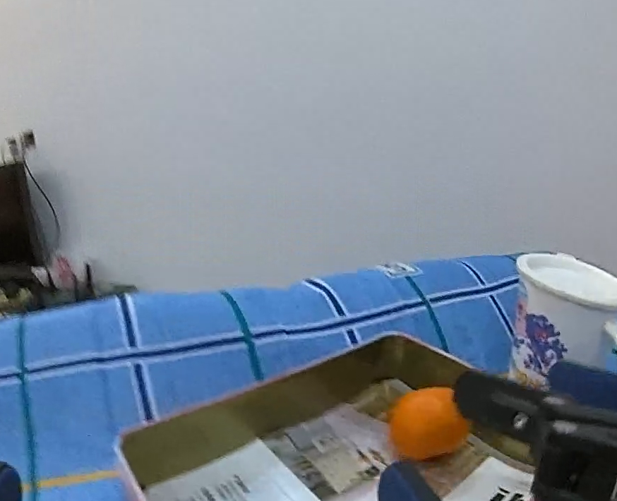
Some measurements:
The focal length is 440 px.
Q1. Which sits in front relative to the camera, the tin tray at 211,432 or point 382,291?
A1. The tin tray at 211,432 is nearer.

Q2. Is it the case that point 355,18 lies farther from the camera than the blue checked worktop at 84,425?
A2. Yes.

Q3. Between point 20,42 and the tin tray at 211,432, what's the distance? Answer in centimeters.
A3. Roughly 187.2 centimeters in a straight line.

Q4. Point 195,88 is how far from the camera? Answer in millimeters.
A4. 1280 millimeters.

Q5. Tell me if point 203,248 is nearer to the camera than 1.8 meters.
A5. Yes.

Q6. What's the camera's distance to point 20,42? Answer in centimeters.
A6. It's roughly 136.3 centimeters from the lens.

